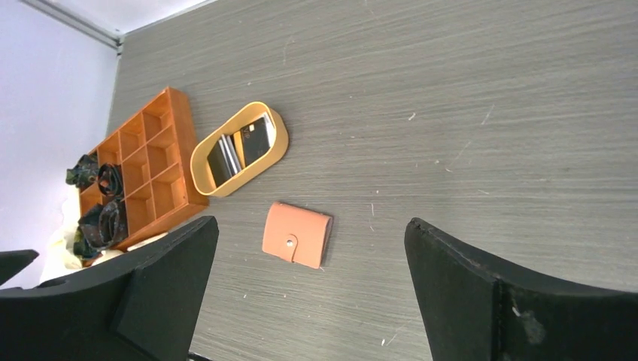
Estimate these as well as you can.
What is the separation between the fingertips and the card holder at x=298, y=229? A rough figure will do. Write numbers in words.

three hundred thirty-three millimetres

